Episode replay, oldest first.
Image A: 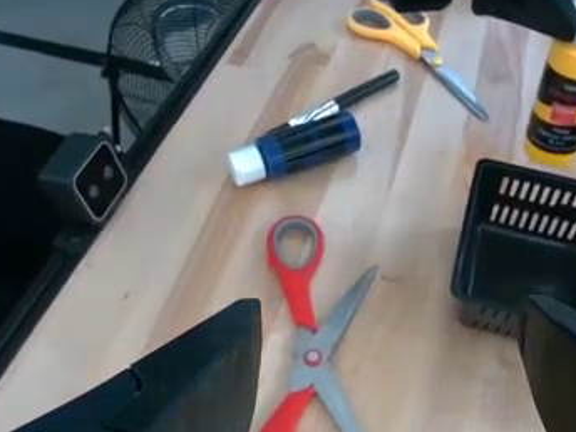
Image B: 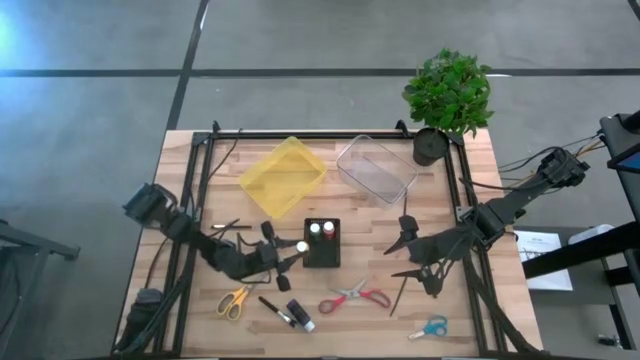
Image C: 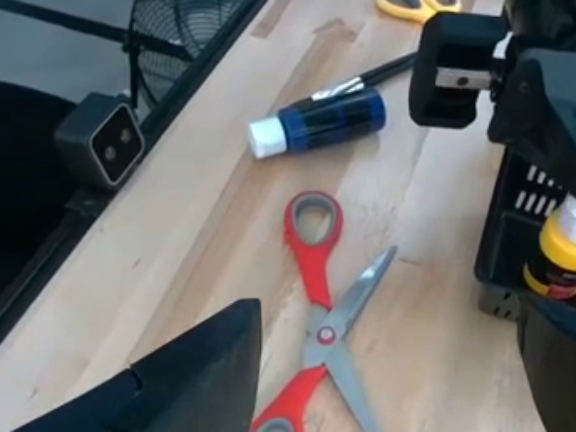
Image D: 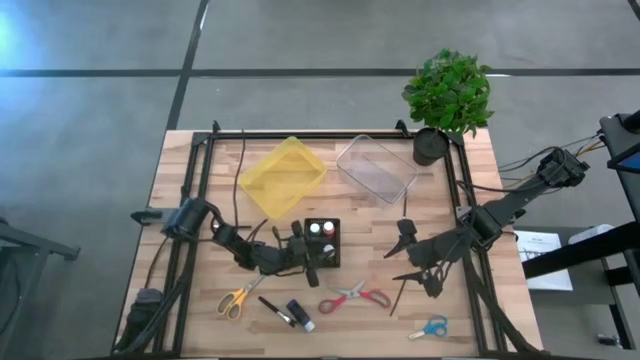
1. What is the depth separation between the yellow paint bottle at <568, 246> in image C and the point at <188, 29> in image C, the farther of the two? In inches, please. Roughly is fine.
about 39 inches
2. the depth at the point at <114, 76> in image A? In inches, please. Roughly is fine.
about 53 inches
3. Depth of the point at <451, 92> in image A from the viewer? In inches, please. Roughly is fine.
about 19 inches
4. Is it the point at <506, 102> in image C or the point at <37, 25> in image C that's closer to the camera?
the point at <506, 102> in image C
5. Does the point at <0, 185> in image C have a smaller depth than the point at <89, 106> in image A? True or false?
true
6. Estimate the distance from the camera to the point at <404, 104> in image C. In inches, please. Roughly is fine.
about 17 inches
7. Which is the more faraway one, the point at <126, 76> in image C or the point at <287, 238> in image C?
the point at <126, 76> in image C
